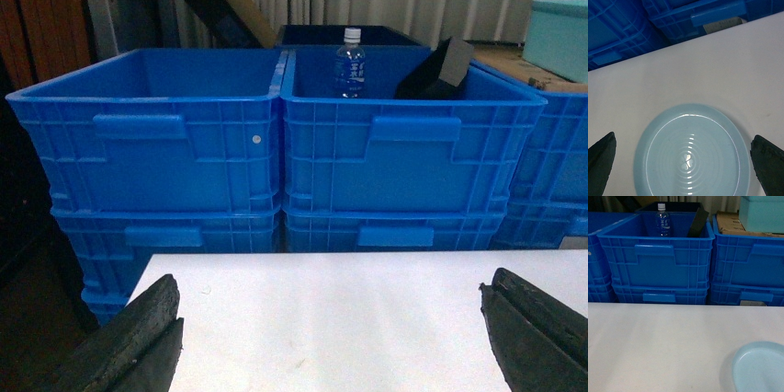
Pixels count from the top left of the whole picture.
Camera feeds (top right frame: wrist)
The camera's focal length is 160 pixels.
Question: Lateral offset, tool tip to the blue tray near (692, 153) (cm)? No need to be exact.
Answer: right 3

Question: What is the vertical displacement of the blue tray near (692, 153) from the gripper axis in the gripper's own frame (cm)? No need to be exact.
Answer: down 13

